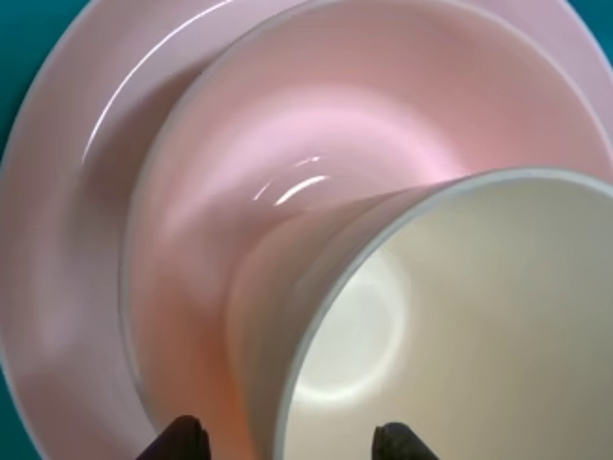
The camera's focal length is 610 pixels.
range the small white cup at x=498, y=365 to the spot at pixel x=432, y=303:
2.4 centimeters.
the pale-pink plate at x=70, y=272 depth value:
14.3 centimeters.
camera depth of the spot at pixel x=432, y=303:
15.5 centimeters.
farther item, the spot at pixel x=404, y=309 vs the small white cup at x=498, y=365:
The spot at pixel x=404, y=309.
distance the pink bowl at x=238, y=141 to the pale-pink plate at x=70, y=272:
5.2 centimeters.
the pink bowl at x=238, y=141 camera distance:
15.6 centimeters.
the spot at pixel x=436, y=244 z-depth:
14.4 centimeters.
